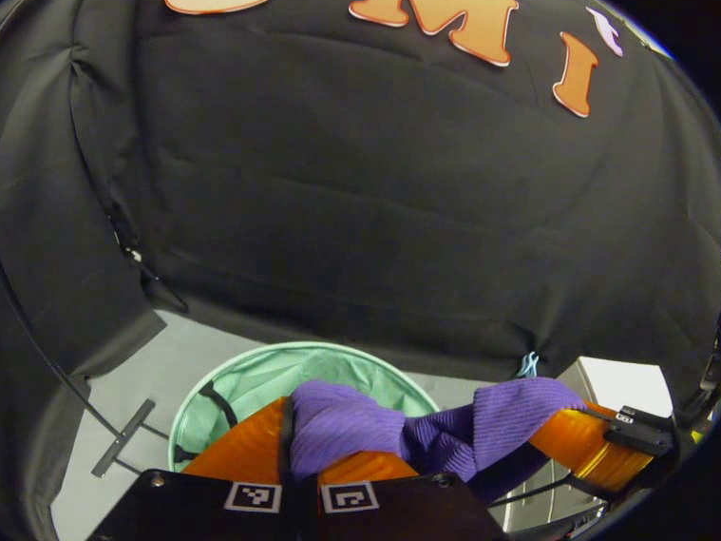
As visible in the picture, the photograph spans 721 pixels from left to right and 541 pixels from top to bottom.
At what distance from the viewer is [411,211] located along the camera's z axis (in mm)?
658

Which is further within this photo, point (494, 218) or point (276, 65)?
point (494, 218)

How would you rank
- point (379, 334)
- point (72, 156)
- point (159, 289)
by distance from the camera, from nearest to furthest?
point (72, 156)
point (159, 289)
point (379, 334)

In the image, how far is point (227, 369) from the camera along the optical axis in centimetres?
27.9

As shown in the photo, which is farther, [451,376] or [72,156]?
[451,376]

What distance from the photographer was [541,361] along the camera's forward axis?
0.787 metres

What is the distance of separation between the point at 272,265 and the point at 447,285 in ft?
1.497

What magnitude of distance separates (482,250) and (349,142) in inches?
16.43

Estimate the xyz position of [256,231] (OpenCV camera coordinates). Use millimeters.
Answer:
(-241, -105, 678)

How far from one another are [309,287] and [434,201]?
400 millimetres

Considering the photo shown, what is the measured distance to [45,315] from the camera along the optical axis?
1.211 feet

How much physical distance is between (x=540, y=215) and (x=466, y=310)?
354 millimetres

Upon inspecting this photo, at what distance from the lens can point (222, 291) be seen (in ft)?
2.566

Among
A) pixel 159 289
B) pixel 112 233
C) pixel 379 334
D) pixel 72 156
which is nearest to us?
pixel 72 156

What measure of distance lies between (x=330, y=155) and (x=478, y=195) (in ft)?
1.116

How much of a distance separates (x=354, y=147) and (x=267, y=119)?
0.190m

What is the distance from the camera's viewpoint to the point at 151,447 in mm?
405

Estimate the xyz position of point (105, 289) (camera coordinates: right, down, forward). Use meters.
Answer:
(-0.610, 0.054, 0.544)

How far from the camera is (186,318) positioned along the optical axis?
73.9 centimetres

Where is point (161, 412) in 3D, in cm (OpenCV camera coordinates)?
(-41.5, 35.8, 48.5)

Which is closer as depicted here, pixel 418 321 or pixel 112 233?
pixel 112 233

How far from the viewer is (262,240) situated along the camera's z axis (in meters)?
0.693

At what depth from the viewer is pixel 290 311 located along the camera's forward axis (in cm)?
83.5
